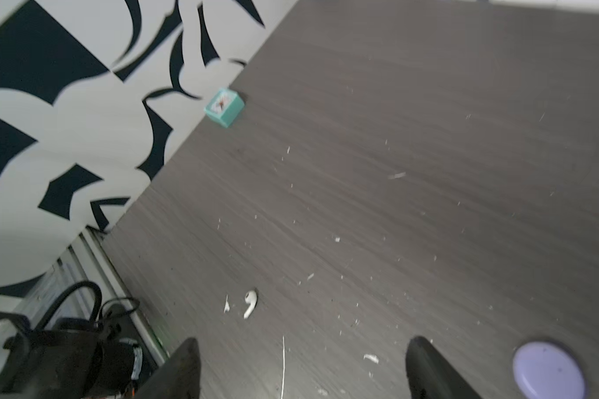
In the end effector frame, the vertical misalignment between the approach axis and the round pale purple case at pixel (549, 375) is 0.16 m down.
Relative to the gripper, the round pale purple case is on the right.
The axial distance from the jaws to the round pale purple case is 0.09 m.
